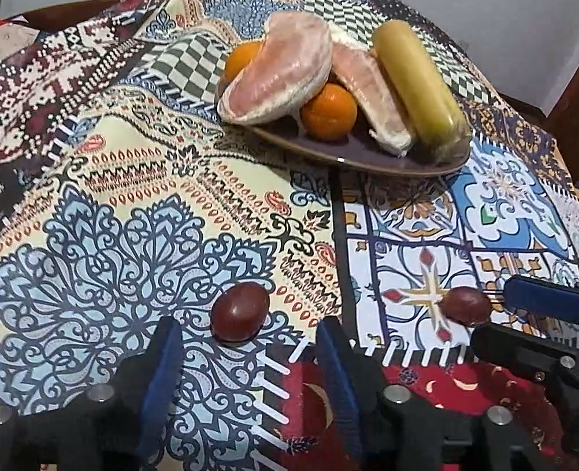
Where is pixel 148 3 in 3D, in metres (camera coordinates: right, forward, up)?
(-0.199, 0.416, 0.349)

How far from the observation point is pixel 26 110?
18.7 cm

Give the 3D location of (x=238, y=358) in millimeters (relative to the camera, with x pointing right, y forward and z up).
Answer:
(-19, 134, -48)

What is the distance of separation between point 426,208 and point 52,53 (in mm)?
316

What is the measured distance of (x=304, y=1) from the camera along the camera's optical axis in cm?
41.8

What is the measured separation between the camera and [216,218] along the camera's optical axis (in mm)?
171

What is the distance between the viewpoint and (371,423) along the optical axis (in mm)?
69

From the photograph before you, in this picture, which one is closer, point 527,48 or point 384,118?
point 384,118

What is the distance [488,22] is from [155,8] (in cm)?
175.5

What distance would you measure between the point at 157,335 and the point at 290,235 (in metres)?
0.092

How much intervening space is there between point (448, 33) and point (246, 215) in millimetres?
1758

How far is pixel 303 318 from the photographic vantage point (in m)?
0.152

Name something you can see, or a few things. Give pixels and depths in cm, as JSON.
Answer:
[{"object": "patchwork cloth", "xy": [112, 222], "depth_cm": 14.8}]

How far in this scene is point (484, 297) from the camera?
0.539 ft

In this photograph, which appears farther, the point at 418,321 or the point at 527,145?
the point at 527,145

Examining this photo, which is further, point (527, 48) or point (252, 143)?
point (527, 48)

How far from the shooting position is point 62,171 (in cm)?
14.4

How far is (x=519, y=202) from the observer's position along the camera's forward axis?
235mm
